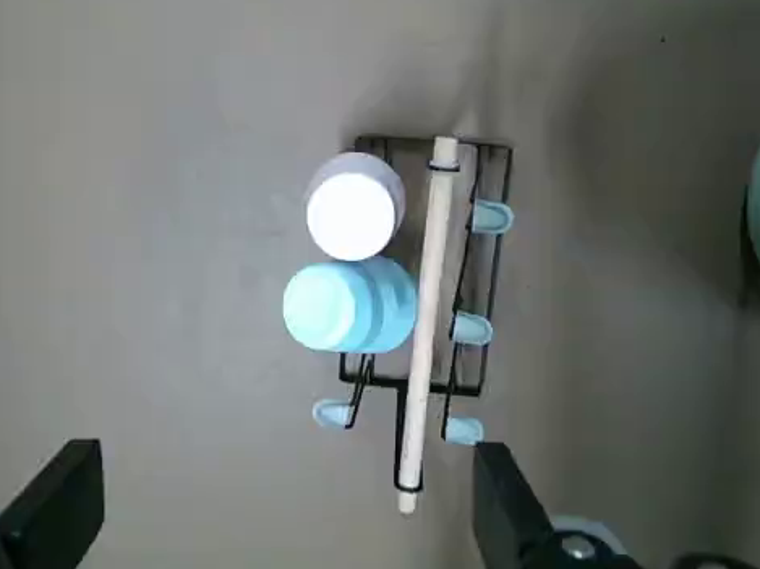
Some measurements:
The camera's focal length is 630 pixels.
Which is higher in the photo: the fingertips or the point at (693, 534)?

the fingertips

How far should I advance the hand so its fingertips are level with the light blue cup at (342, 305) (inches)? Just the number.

9.9

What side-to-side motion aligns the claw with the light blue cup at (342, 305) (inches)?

right: 0.6

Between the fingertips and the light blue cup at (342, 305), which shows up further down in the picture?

the fingertips

